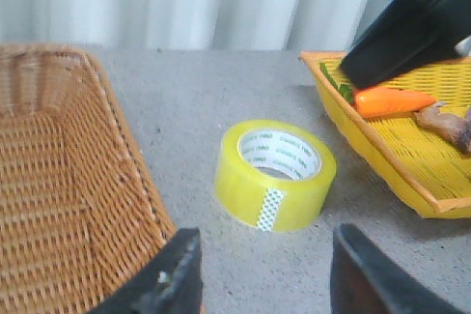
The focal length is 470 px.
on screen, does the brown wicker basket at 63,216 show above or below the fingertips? Above.
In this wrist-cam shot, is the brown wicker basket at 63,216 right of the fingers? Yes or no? No.
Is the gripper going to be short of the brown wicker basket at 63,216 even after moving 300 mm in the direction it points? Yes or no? No.
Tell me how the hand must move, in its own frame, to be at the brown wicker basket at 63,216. Left by 147 mm, then down by 101 mm, then forward by 220 mm.
